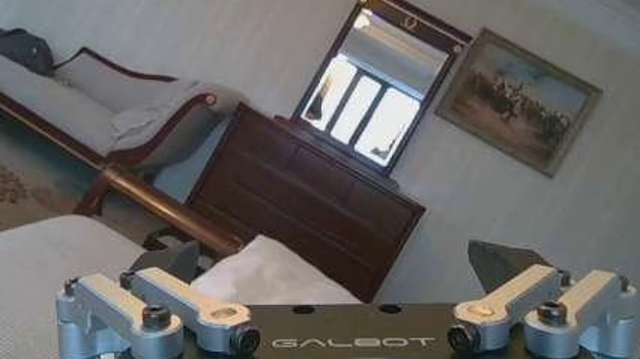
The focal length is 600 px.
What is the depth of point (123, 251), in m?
1.601
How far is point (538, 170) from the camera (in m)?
3.556
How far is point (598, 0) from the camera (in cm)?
354.7
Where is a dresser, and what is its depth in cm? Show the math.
Position in the image: (275, 184)
Edge pixels: (214, 150), (395, 255)
Size in pixels = √((395 - 214)² + (255 - 150)²) = 209 px
True size ≈ 113.1 cm
Depth = focal length · true size / size in pixels = 600 · 113.1 / 209 = 324.7 cm
